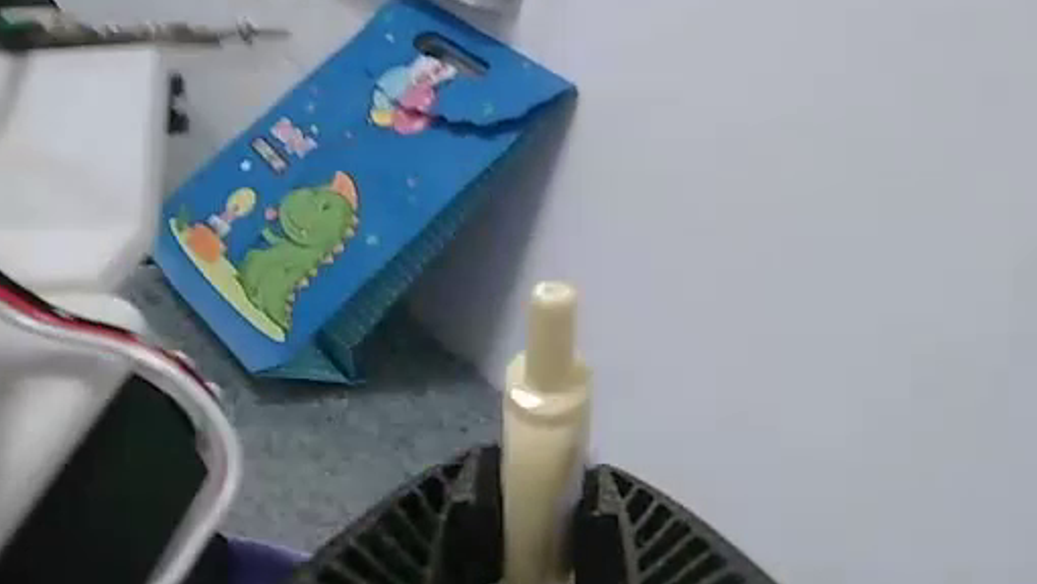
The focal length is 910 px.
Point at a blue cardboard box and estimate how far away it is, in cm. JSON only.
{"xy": [316, 218], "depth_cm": 60.2}
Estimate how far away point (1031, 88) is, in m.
0.43
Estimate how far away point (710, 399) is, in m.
0.54
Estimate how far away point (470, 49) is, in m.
0.63
